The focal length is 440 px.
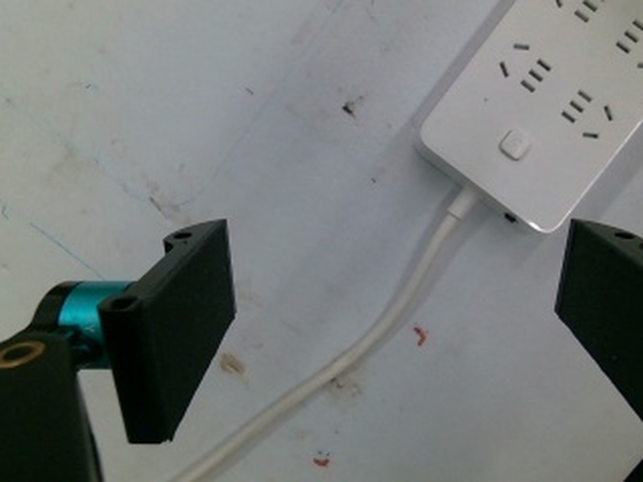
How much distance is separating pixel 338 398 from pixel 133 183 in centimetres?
17.2

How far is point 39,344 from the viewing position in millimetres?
70

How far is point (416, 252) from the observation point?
242mm

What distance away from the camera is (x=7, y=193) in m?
0.274

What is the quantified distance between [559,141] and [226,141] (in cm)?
17.8

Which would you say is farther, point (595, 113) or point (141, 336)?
point (595, 113)

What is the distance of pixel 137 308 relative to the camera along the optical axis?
0.073 meters

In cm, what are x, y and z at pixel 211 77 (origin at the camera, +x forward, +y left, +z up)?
(25.5, 6.2, 9.4)

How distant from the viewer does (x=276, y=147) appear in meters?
0.251

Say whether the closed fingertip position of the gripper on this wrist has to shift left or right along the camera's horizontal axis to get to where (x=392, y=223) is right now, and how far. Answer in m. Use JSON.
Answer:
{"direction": "right", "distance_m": 0.021}

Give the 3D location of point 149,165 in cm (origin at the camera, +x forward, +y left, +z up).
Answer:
(26.2, 9.9, 4.4)

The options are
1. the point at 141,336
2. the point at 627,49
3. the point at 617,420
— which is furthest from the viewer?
the point at 617,420

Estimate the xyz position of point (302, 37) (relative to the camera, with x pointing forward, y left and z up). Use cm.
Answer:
(24.8, 1.0, 11.5)

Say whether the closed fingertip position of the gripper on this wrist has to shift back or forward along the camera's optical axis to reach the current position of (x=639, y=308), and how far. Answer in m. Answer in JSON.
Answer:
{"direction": "back", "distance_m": 0.033}

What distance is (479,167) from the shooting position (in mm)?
210

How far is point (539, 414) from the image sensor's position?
0.773 feet

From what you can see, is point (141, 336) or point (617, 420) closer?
point (141, 336)

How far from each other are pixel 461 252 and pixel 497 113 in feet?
0.250

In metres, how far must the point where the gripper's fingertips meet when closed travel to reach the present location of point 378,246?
0.135

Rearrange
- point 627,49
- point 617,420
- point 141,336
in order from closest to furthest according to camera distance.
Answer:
1. point 141,336
2. point 627,49
3. point 617,420

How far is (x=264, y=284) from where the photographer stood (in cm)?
25.5

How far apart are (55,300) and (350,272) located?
0.577 feet

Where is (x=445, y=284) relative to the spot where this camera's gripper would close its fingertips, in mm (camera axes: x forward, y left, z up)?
(130, -50, -22)

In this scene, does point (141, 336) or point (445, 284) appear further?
point (445, 284)

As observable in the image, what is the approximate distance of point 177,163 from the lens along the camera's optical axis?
0.259m

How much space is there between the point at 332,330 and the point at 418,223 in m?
0.078

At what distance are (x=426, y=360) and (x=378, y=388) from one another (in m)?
0.032
